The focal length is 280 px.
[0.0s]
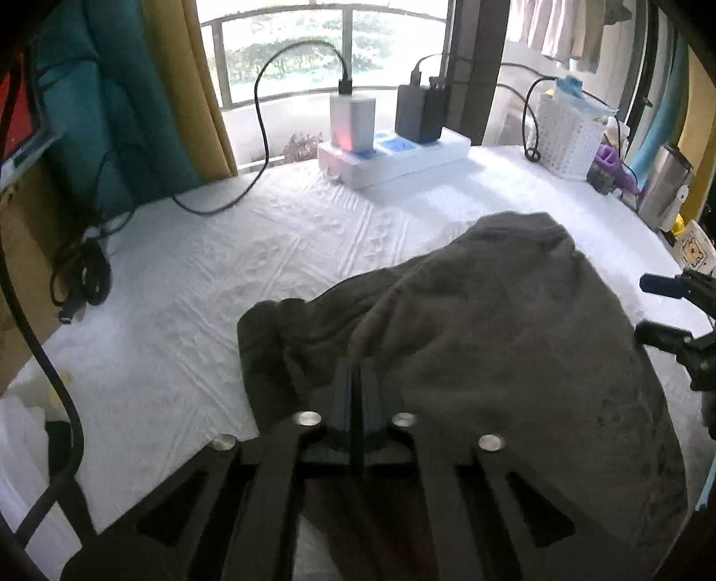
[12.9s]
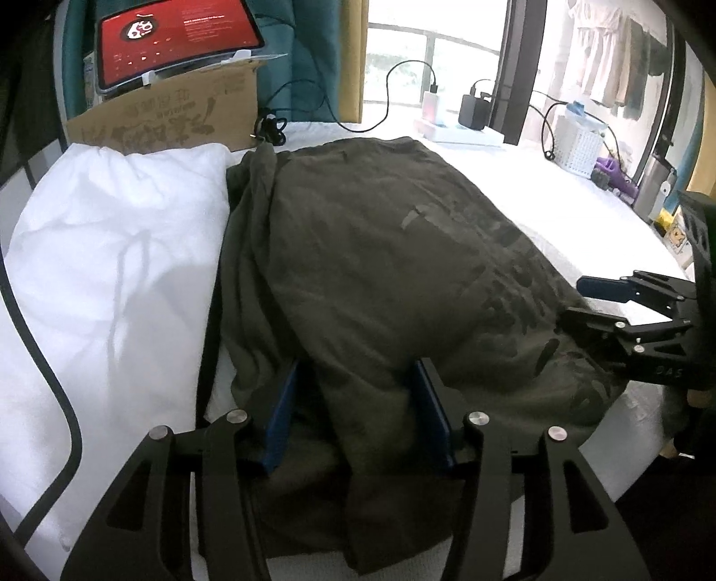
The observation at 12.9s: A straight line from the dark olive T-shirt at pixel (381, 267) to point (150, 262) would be 14.1 centimeters long.
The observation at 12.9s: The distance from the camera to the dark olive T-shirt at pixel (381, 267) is 14.7 centimeters.
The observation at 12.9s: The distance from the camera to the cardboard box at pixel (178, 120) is 23.5 centimeters.
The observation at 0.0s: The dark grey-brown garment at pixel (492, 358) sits 13.1 centimeters from the camera.
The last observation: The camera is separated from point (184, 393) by 9.9 centimeters.
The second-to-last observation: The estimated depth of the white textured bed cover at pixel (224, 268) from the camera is 17.9 centimeters.
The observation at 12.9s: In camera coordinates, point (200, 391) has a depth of 10.9 centimeters.
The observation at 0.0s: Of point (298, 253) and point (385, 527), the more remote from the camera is point (298, 253).
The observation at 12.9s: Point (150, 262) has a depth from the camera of 13.3 centimeters.
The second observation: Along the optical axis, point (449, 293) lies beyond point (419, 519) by 6.0 centimeters.
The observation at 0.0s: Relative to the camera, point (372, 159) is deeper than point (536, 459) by 13.8 centimeters.
